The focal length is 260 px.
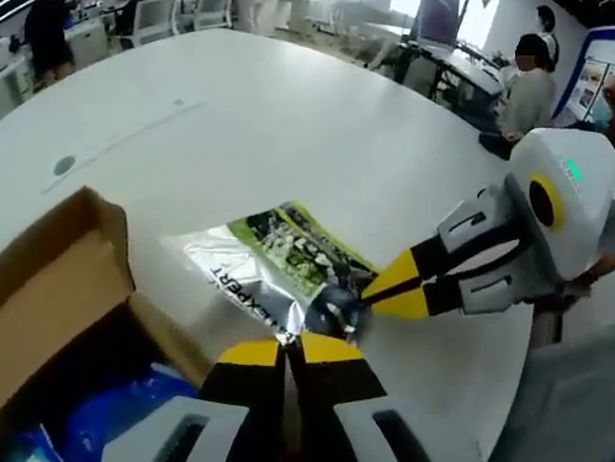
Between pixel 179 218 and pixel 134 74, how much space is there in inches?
19.04

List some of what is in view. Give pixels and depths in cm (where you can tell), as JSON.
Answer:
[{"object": "open cardboard shoe box", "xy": [33, 296]}, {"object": "large white table", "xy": [258, 111], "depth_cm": 35.8}]

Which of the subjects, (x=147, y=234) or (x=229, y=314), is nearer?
(x=229, y=314)

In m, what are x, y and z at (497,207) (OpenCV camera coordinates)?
(0.121, -0.013, 0.133)

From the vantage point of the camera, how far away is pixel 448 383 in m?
0.172

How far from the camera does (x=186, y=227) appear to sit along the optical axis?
22.1cm

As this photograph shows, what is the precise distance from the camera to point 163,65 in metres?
0.454

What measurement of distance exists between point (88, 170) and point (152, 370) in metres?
0.278

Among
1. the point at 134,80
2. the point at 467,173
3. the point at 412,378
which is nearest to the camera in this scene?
the point at 412,378

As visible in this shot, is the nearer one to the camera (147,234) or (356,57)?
(147,234)

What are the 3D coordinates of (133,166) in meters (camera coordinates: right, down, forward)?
(-0.206, -0.075, 0.254)

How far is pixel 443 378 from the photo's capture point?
17.4 centimetres

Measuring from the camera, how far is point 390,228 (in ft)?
0.858

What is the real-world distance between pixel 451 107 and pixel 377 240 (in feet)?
5.857

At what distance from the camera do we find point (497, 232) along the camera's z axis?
13.1cm

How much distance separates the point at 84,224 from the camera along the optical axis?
17.3cm

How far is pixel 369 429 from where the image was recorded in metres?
0.047

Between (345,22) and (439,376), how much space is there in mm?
4669
